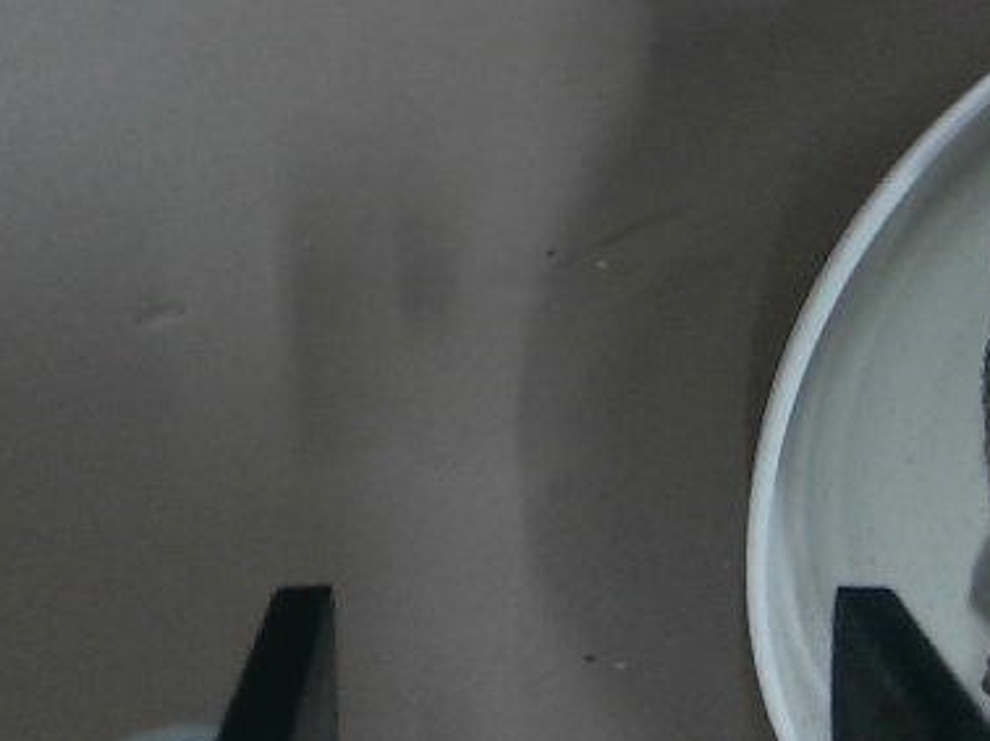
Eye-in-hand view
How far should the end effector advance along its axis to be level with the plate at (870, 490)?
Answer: 0.065 m
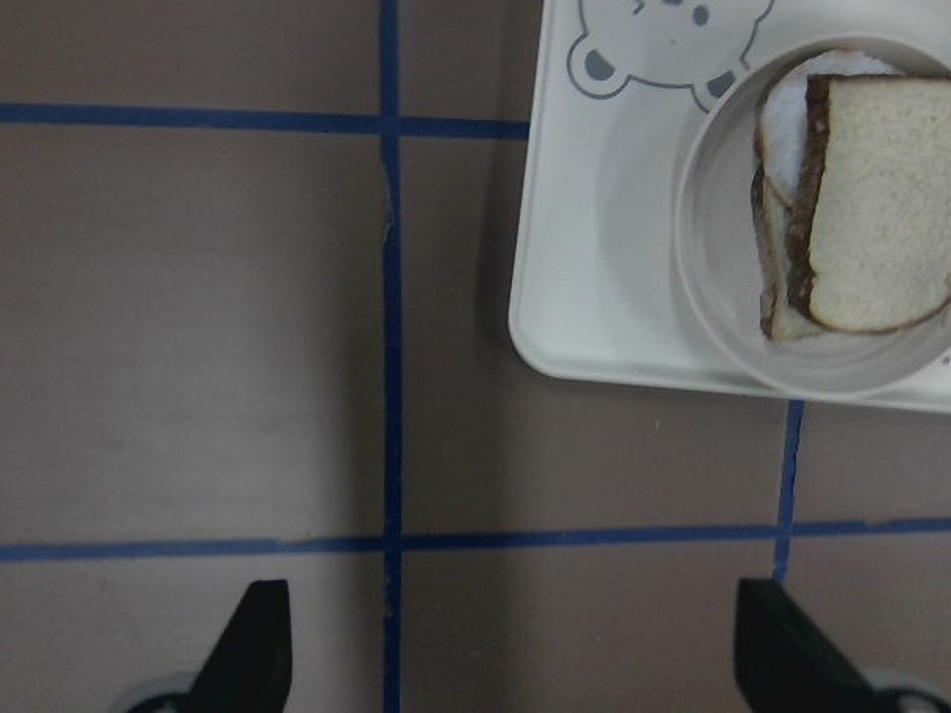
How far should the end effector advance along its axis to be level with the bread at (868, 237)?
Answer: 0.230 m
